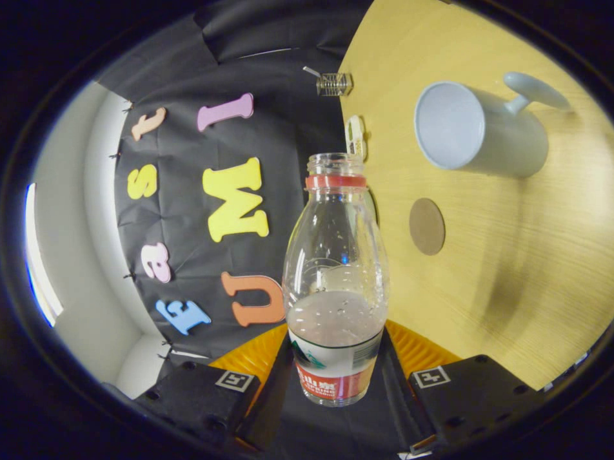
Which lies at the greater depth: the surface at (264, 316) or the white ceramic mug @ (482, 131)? surface at (264, 316)
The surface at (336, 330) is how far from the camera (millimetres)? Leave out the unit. 91
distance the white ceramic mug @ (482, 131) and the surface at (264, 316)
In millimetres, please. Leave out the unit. 992
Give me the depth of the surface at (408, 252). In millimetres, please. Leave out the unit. 384
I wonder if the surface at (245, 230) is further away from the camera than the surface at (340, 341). Yes.
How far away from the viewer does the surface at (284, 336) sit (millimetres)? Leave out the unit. 115
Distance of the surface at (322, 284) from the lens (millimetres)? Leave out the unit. 94
